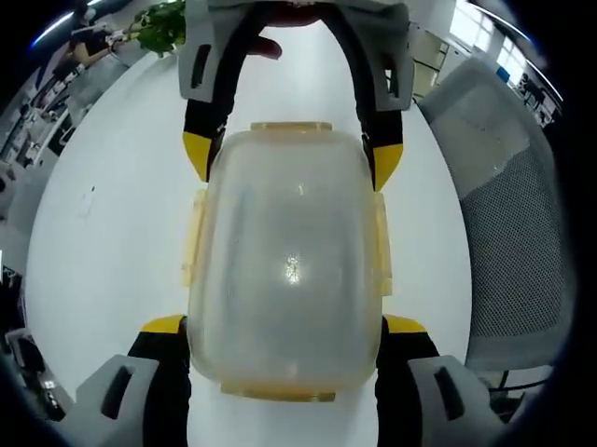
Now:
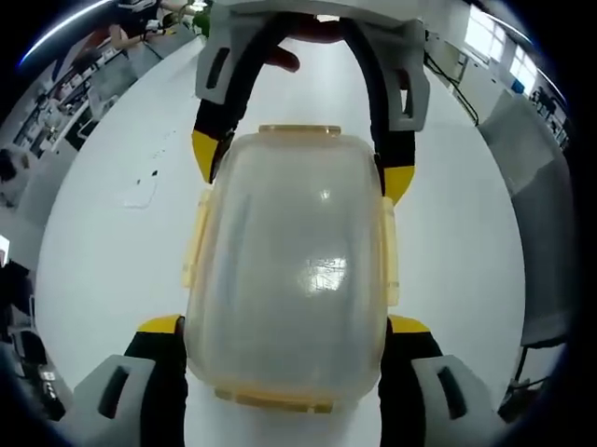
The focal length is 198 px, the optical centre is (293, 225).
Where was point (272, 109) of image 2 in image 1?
[172, 126]
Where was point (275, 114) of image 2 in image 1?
[172, 131]
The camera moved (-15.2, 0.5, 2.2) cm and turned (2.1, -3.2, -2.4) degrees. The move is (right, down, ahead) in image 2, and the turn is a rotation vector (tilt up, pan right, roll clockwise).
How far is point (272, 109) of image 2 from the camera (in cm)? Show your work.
Match in image 1: (172, 126)
Lens distortion: too large to triangulate
Depth ≈ 25.0 cm
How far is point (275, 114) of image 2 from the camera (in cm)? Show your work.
Match in image 1: (172, 131)
Lens distortion: too large to triangulate
Depth ≈ 24.5 cm
